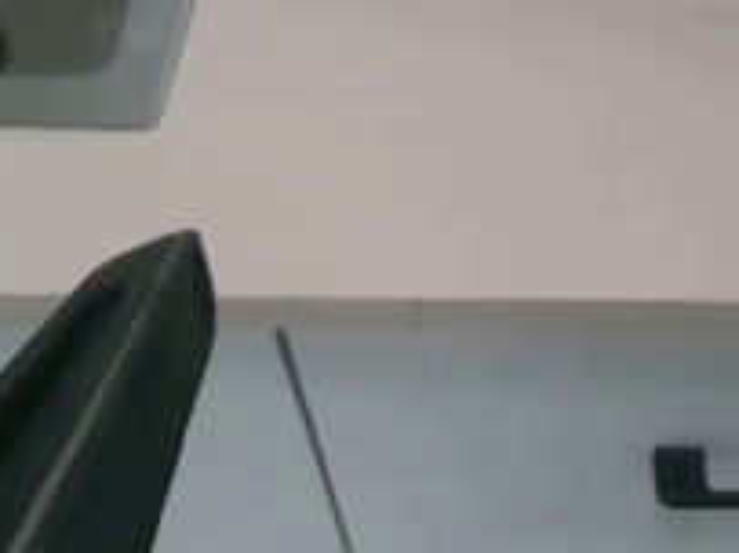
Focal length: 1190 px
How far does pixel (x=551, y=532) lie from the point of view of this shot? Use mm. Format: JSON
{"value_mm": 528}
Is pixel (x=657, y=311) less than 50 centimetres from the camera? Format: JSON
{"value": true}
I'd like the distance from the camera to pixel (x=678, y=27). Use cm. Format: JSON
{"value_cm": 42.8}
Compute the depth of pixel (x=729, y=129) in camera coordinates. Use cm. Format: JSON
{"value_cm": 39.3}
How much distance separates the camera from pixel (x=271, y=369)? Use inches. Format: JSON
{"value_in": 17.1}
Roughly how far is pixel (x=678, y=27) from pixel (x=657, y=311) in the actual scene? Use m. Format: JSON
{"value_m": 0.127}
